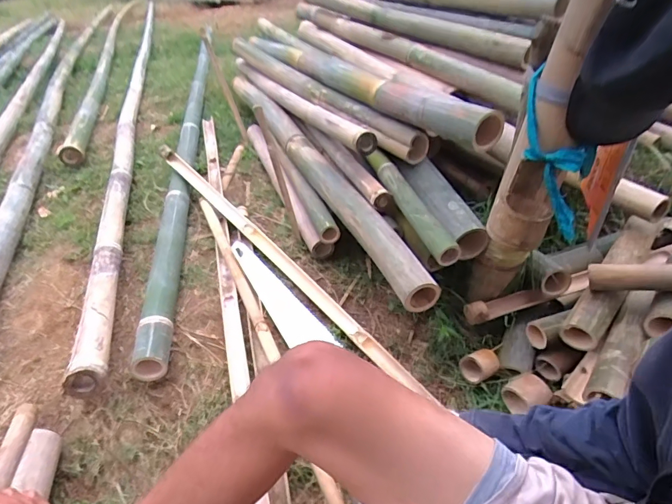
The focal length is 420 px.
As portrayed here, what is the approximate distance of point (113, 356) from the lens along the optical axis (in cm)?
89.5

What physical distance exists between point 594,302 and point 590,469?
0.433 meters

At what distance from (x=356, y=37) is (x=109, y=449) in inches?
67.49

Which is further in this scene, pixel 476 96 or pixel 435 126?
pixel 476 96

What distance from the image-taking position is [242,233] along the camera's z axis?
44.37 inches

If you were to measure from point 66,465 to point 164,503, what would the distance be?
1.297 feet

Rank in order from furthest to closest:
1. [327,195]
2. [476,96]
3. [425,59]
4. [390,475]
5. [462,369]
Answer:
1. [425,59]
2. [476,96]
3. [327,195]
4. [462,369]
5. [390,475]

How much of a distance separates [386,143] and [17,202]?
1.139 metres

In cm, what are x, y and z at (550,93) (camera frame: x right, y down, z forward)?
(31.4, -23.3, 61.2)

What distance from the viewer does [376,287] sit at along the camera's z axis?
1003 millimetres

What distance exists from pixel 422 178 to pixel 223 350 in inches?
23.43

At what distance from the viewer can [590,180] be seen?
0.771 metres

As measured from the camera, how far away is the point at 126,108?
1945mm

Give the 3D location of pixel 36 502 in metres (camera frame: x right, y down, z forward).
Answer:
(-0.422, 0.353, 0.590)

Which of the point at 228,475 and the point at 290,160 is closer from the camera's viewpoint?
the point at 228,475

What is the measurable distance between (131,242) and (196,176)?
0.902ft

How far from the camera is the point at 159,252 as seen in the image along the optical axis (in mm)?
1041

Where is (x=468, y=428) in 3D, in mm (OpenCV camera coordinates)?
(146, 194, 461)

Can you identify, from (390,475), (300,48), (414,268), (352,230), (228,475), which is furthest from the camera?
(300,48)

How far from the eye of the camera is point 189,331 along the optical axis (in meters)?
0.924

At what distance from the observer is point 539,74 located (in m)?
0.625

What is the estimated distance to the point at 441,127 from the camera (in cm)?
86.0
